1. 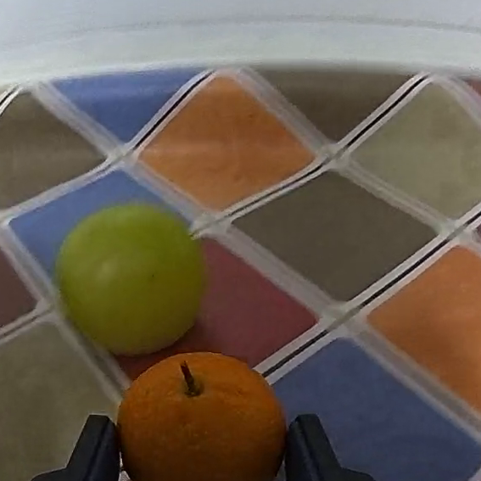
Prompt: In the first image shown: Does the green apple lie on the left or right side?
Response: Left.

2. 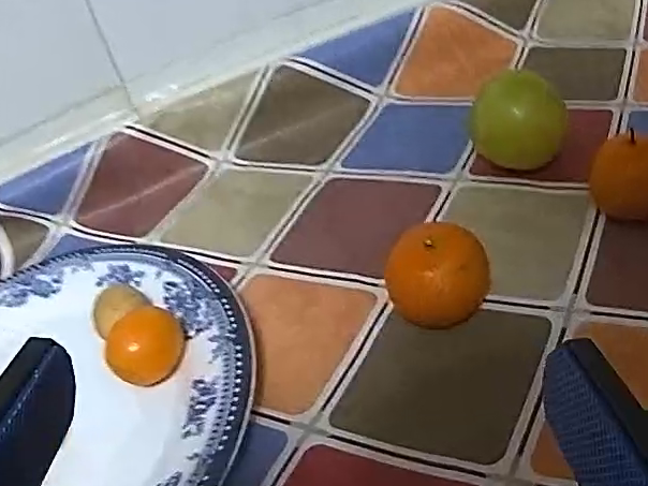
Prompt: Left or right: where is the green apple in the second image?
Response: Right.

